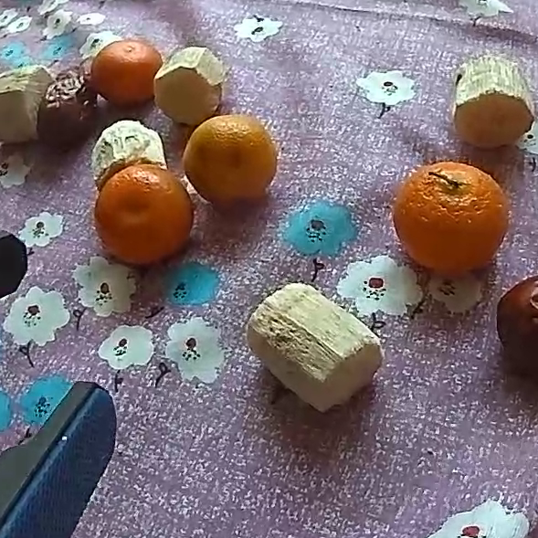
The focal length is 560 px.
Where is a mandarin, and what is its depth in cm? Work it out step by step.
Position in the image: (450, 212)
Opposite edges: (397, 191), (500, 242)
Size in pixels = √((500 − 397)² + (242 − 191)²) = 115 px
Actual size ≈ 3.6 cm
Distance = focal length × actual size / size in pixels = 560 × 3.6 / 115 = 17.5 cm
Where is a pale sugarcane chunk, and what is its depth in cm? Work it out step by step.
Position in the image: (302, 335)
Opposite edges: (259, 304), (364, 385)
Size in pixels = √((364 − 259)² + (385 − 304)²) = 133 px
Actual size ≈ 3.7 cm
Distance = focal length × actual size / size in pixels = 560 × 3.7 / 133 = 15.6 cm
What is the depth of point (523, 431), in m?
0.145
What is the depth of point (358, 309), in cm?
17.9
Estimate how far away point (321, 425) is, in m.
0.157
